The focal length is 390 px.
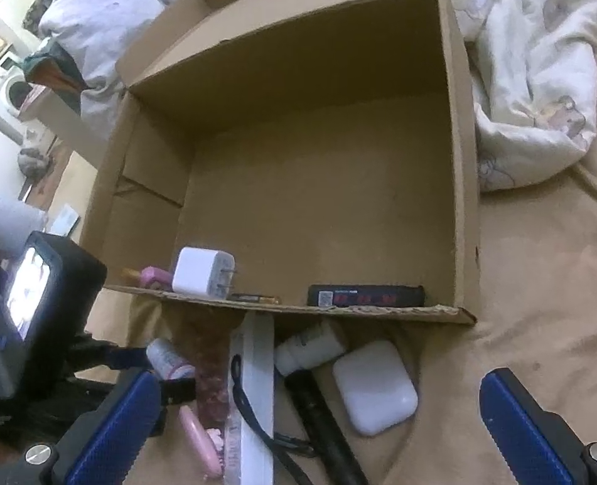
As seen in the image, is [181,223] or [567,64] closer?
[567,64]

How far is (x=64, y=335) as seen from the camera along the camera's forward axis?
17.1cm

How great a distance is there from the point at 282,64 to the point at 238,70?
0.037m

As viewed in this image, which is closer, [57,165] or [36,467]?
[36,467]

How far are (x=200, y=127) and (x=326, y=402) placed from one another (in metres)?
0.288

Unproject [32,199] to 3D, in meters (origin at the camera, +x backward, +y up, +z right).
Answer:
(-2.135, 0.311, -1.782)

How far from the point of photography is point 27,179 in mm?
2243

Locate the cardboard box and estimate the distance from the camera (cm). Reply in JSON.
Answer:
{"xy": [457, 141], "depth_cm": 14.8}

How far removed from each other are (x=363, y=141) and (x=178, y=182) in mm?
191

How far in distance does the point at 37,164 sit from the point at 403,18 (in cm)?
275.3

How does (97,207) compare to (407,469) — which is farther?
(97,207)

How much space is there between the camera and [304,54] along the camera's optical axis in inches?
10.06

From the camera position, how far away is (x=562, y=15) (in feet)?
0.823

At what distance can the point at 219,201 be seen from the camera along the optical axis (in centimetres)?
35.3

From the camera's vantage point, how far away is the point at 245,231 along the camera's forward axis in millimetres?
324

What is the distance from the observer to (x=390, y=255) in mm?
254

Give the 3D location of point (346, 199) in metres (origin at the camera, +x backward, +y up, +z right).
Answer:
(-0.285, 0.032, 0.036)

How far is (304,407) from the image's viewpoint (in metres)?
0.227
